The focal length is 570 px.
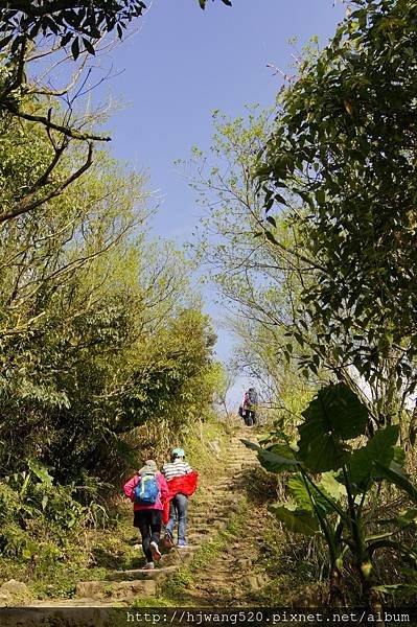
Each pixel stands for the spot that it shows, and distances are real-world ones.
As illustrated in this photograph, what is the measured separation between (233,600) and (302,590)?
2.93ft

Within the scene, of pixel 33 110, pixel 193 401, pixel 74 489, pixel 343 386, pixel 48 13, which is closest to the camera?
pixel 48 13

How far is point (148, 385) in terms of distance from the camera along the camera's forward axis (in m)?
11.0

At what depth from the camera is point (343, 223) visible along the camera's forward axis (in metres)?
2.89

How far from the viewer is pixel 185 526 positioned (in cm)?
862

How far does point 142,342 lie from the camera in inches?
454

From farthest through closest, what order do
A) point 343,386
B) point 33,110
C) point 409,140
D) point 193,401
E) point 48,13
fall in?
1. point 193,401
2. point 33,110
3. point 343,386
4. point 409,140
5. point 48,13

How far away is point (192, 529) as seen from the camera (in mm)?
9922

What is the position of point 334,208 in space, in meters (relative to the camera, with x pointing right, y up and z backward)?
(0.65, 0.54, -2.90)

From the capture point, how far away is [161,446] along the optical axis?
1336 centimetres

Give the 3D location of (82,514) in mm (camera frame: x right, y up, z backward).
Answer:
(-2131, -3391, -9555)

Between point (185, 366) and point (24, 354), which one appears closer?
point (24, 354)

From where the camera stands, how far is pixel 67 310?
952 centimetres

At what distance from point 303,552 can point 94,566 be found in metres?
3.24

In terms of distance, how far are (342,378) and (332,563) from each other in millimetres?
2849

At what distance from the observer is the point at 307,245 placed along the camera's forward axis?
13.1 ft

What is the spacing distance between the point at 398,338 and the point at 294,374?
23.6 ft

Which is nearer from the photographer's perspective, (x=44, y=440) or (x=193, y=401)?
(x=44, y=440)

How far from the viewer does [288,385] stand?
10.1 m

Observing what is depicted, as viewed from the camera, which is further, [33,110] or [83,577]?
[83,577]

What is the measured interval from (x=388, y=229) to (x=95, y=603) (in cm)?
552

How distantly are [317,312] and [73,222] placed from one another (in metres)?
6.56

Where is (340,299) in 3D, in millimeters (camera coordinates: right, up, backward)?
(670, 72, -2883)
